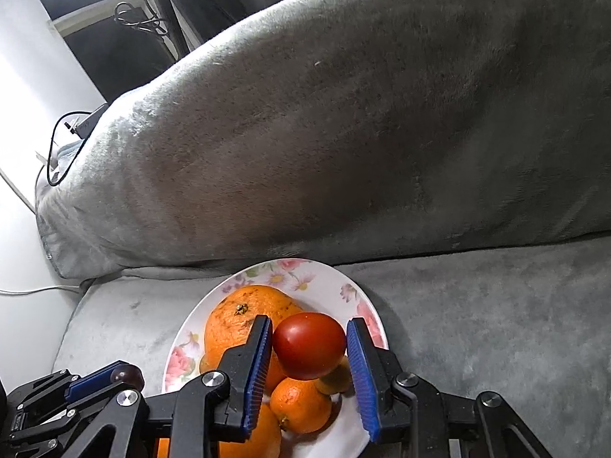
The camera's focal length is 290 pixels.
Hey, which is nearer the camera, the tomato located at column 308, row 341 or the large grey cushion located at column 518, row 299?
Pretty sure it's the tomato.
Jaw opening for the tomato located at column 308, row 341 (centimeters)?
Something like 3.2 centimeters.
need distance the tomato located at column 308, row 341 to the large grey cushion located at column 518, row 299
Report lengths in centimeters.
It's about 14.3 centimeters.
